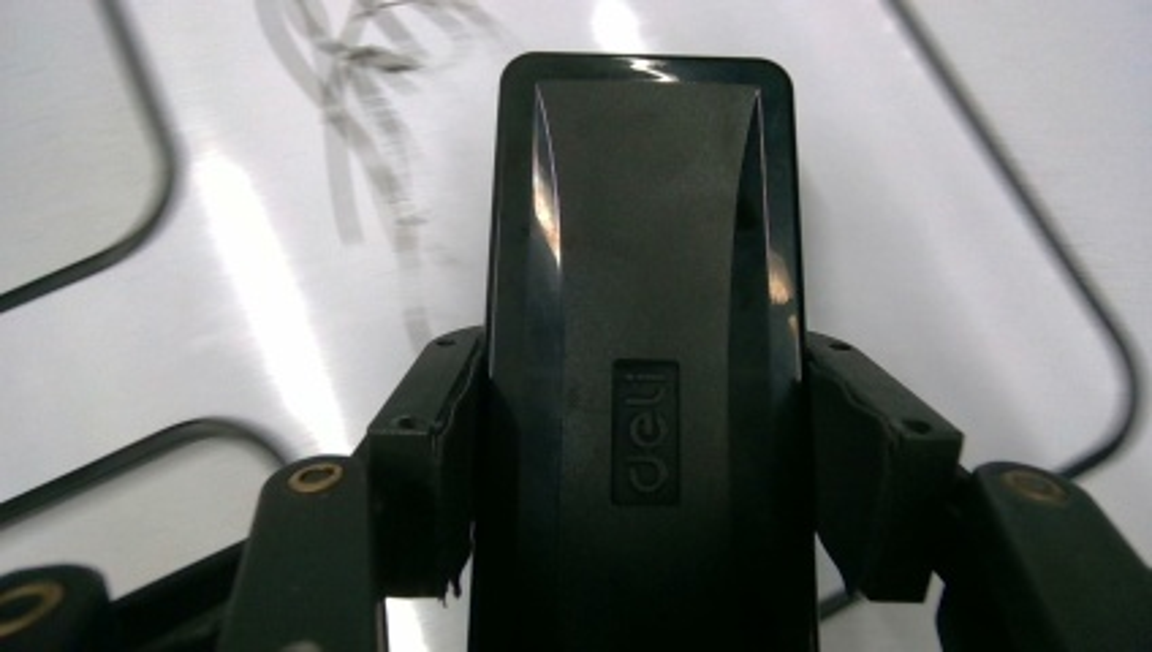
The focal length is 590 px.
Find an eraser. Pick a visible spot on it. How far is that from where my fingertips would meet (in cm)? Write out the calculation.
Where the fingertips would meet: at (621, 360), depth ≈ 11.2 cm
Eraser: at (639, 354), depth ≈ 7.6 cm
Ahead = object depth − fingertip depth = 7.6 − 11.2 = -3.6 cm
Right of the fingertips ≈ 0.0 cm
Down from the fingertips ≈ -0.3 cm
Distance = √(ahead² + right² + down²) = √((-3.6)² + 0.0² + (-0.3)²) = 3.6 cm
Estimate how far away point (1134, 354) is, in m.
0.122
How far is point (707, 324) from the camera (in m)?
0.078
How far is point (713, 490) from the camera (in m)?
0.073
